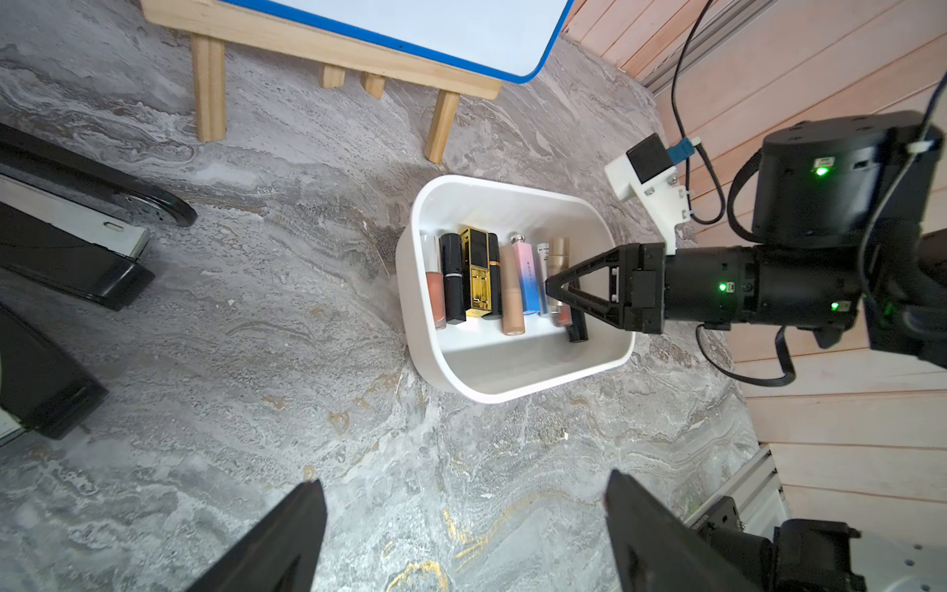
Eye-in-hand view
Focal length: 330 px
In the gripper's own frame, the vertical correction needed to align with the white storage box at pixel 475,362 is 3.7 in down.
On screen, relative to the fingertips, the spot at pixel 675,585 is lower.
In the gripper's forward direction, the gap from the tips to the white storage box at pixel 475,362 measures 7.2 in.
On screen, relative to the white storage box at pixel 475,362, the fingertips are lower.
